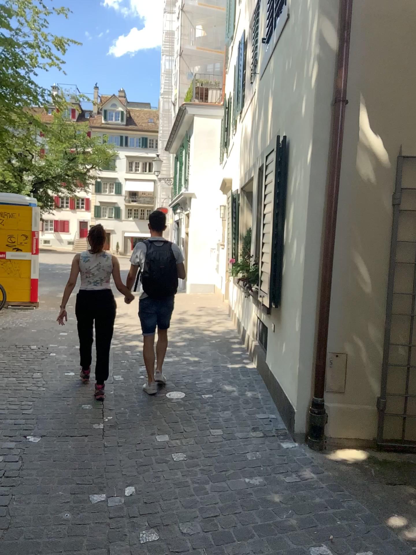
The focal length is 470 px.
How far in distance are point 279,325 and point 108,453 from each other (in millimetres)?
1769

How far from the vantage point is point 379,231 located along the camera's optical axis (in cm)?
333

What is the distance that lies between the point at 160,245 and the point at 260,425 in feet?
6.09

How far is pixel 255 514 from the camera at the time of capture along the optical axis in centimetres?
257

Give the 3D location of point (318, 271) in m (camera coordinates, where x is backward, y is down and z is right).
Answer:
(-3.37, -0.04, 0.79)

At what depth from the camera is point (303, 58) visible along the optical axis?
12.1 feet

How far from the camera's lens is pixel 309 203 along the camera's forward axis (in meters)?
3.40

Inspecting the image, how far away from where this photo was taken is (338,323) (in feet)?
11.2

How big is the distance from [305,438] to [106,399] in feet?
6.26

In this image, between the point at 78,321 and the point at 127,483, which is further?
the point at 78,321

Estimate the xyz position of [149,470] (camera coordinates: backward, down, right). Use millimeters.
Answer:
(-3023, 1264, -386)

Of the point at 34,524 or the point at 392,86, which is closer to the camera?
the point at 34,524

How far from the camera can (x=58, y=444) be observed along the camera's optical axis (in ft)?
11.0

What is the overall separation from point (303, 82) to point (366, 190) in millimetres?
1039

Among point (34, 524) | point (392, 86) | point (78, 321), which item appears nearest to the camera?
point (34, 524)

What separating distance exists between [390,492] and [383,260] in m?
1.53

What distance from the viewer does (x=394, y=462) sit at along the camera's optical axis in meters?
3.24

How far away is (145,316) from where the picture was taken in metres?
4.55

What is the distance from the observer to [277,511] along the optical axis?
2.59 m

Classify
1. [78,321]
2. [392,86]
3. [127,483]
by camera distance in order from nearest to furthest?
1. [127,483]
2. [392,86]
3. [78,321]

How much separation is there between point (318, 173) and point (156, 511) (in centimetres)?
242

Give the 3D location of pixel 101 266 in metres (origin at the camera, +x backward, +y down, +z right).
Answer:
(-4.49, -0.09, -1.03)
